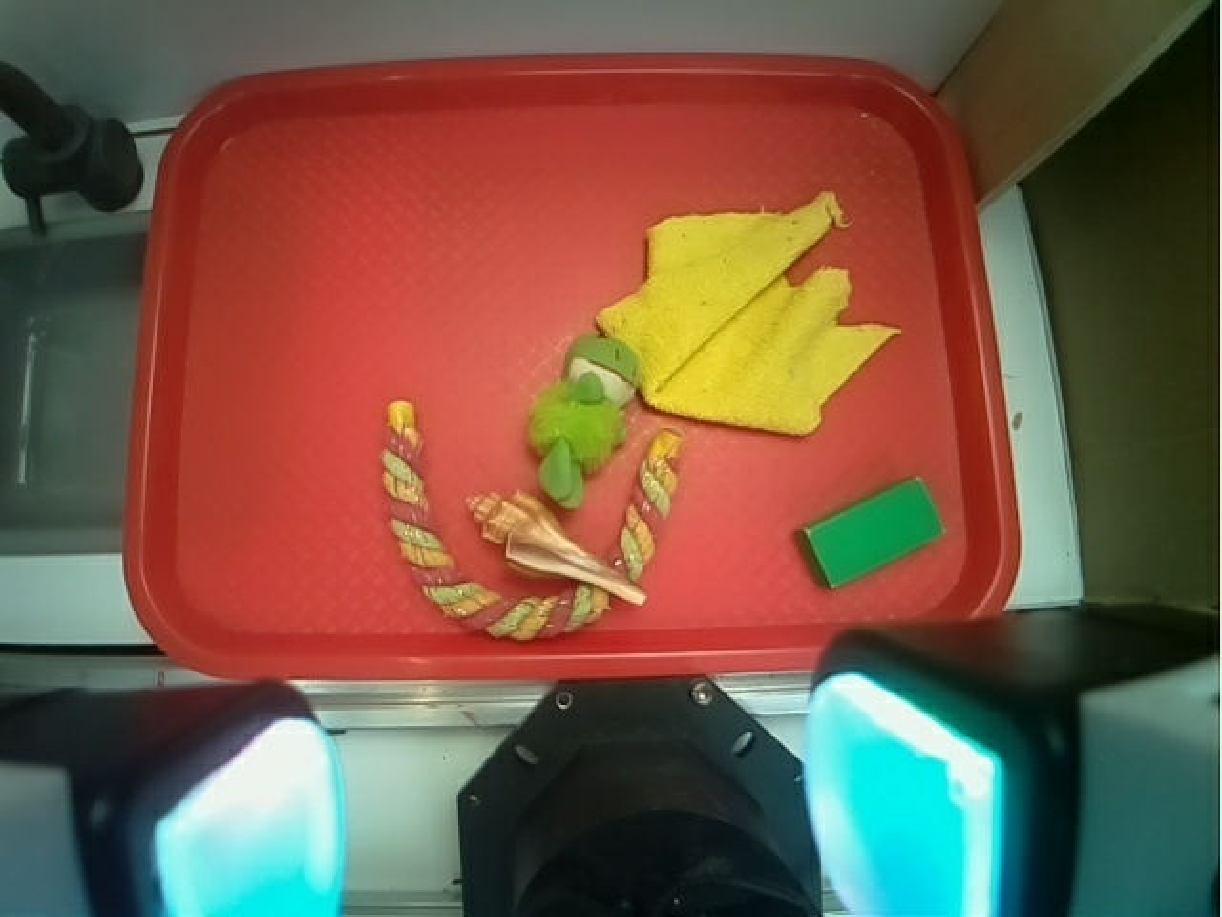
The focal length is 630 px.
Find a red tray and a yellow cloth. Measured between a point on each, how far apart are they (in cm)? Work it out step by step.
Red tray: at (289, 191), depth ≈ 30.1 cm
Yellow cloth: at (745, 325), depth ≈ 29.8 cm
Offset in the image plane ≈ 23.2 cm
Depth offset = 30.1 - 29.8 = 0.3 cm
Distance = sqrt(offset in the image plane^2 + depth offset^2) = sqrt(23.2^2 + 0.3^2) = 23.2 cm
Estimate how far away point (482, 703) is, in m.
0.276
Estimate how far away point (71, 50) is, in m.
0.270
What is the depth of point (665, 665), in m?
0.271
